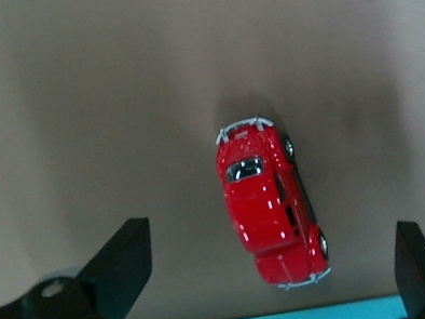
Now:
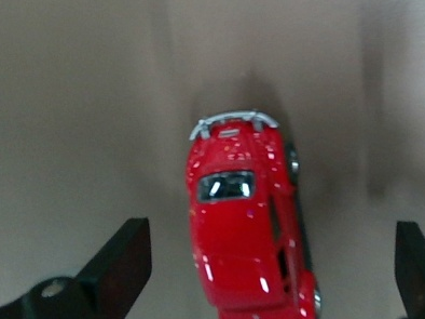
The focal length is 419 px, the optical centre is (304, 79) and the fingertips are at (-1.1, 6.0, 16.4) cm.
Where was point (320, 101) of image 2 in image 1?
[301, 100]
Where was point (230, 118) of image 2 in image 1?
[240, 125]
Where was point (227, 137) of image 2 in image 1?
[240, 138]
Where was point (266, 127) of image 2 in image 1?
[266, 126]
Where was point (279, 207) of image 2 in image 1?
[283, 179]
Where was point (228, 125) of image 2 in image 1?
[240, 130]
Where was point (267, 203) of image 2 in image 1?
[274, 178]
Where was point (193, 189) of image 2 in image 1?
[223, 177]
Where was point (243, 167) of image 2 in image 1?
[254, 155]
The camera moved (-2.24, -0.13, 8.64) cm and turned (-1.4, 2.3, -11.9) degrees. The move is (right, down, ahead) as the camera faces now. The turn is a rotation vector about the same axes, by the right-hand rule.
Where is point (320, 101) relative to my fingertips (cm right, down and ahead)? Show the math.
Same point in image 1: (301, 100)
Lens distortion: small
Without the rotation = (301, 100) rotated by (1.4, -2.3, 11.9) degrees = (281, 87)
Shift in x = 281 - 320 = -39 px
Pixels from centre = 281 - 304 = -23 px
Depth = (focal length * move right - pixels from centre * move ahead) / shift = (419 * (-2.24) - (-23) * 8.64) / (-39) = (-938.56 - (-198.72)) / (-39) = -739.84 / (-39) = 19.0 cm
Right of the camera = (x - centre x) * depth / focal length = (320 - 304) * 19.0 / 419 = 0.7 cm
Down from the camera = (y - centre y) * depth / focal length = (101 - 79) * 19.0 / 419 = 1.0 cm
From the fingertips = (right, down, depth) - fingertips = (0.7, 1.0, 19.0) - (-1.1, 6.0, 16.4) = (1.8, -5.0, 2.6) cm
Between the fingers? no
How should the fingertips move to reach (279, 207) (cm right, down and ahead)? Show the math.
Same point in image 1: (283, 179)
Lens distortion: small
Without the rotation = (283, 179) rotated by (1.4, -2.3, 11.9) degrees = (247, 160)
Shift in y = 160 - 207 = -47 px
Pixels from centre = 160 - 79 = 81 px
Depth = (focal length * move down - pixels from centre * move ahead) / shift = (419 * (-0.13) - 81 * 8.64) / (-47) = (-54.47 - 699.84) / (-47) = -754.31 / (-47) = 16.0 cm
Right of the camera = (x - centre x) * depth / focal length = (279 - 304) * 16.0 / 419 = -1.0 cm
Down from the camera = (y - centre y) * depth / focal length = (207 - 79) * 16.0 / 419 = 4.9 cm
From the fingertips = (right, down, depth) - fingertips = (-1.0, 4.9, 16.0) - (-1.1, 6.0, 16.4) = (0.1, -1.1, -0.4) cm
Between the fingers? maybe
